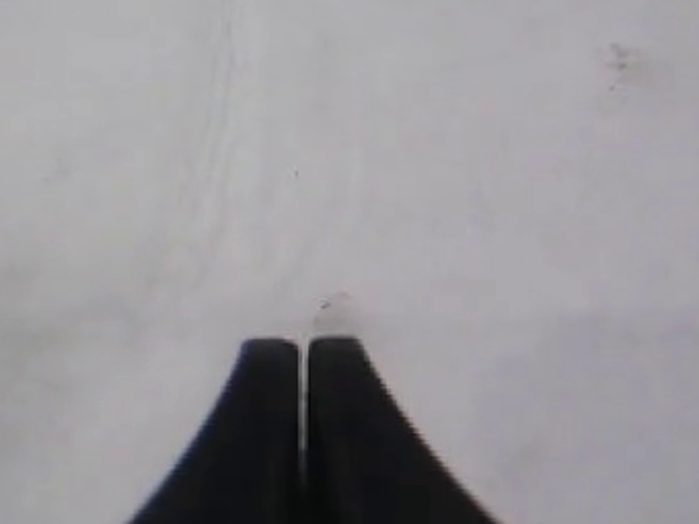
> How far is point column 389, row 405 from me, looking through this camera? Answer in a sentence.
The estimated depth of point column 389, row 405 from the camera is 10.2 centimetres.
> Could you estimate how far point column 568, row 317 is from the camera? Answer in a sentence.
The camera is separated from point column 568, row 317 by 28.3 centimetres.
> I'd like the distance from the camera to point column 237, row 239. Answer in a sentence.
Point column 237, row 239 appears at a camera distance of 30.4 centimetres.
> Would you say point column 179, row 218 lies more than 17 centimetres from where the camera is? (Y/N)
Y
